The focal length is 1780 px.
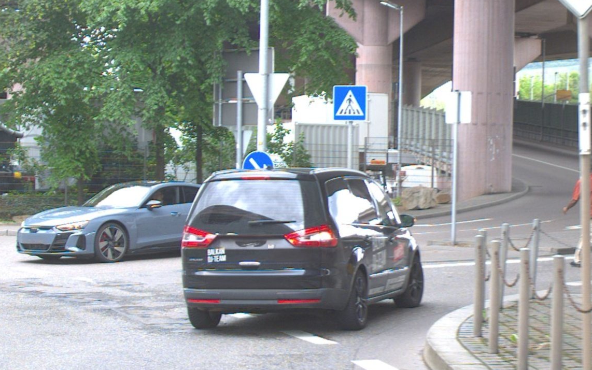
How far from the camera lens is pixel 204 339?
18120mm

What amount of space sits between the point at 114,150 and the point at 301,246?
116 ft

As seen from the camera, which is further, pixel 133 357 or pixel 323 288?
pixel 323 288

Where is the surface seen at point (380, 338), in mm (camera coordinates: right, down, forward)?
(863, 1551, 18013)

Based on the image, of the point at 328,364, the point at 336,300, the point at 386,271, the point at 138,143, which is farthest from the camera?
the point at 138,143

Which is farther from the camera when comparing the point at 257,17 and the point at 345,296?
the point at 257,17

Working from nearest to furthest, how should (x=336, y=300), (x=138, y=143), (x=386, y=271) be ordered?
(x=336, y=300)
(x=386, y=271)
(x=138, y=143)

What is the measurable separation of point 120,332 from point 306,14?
28.8 m

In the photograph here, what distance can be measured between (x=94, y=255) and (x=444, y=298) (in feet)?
30.3

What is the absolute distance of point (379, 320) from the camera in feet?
61.5

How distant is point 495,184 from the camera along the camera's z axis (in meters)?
58.2

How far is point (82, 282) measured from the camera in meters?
26.3

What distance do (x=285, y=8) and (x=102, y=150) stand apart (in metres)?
9.13

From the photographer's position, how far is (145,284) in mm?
26130

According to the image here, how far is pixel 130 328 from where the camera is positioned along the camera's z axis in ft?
63.1

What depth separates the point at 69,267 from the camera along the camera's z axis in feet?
99.7

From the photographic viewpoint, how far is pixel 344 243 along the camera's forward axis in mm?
17889

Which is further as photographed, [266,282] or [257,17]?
[257,17]

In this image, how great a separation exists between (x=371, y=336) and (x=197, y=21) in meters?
26.3

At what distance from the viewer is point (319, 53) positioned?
148ft

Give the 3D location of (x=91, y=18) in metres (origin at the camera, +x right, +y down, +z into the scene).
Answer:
(-5.43, -4.38, 47.35)

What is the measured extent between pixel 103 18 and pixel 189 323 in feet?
82.7

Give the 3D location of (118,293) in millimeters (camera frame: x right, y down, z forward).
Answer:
(-2433, 1477, 24317)
